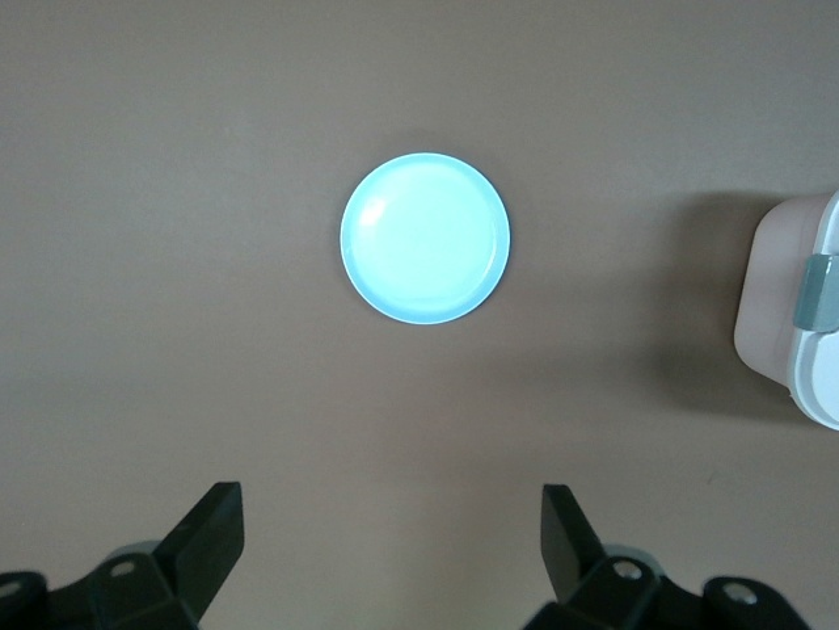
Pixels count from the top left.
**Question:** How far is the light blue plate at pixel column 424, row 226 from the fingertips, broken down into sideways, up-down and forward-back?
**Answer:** right by 0.010 metres / up by 0.131 metres / forward by 0.417 metres

